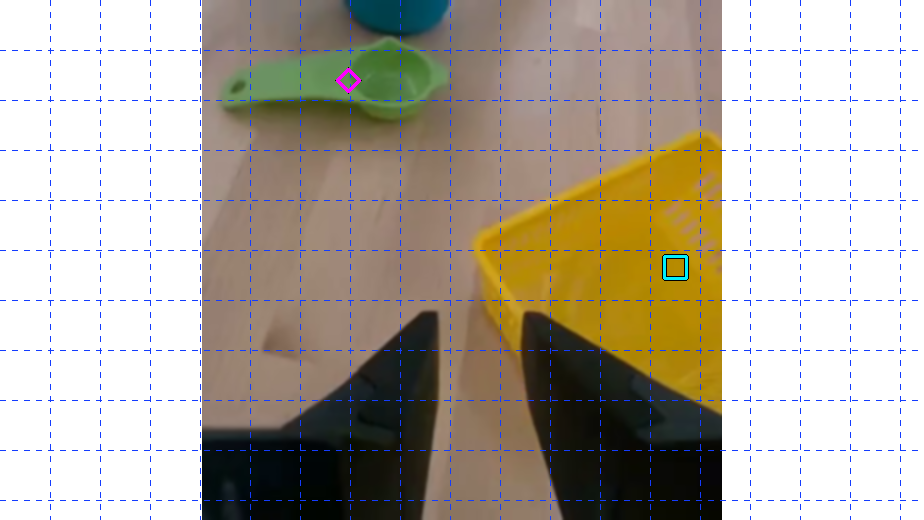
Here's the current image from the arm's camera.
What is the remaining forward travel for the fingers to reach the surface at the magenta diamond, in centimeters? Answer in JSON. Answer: {"answer_cm": 19.4}
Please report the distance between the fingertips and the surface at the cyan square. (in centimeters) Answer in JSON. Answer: {"answer_cm": 19.4}
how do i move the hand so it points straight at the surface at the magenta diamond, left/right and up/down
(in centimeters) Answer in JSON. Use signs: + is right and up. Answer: {"right_cm": -6.5, "up_cm": 5.8}
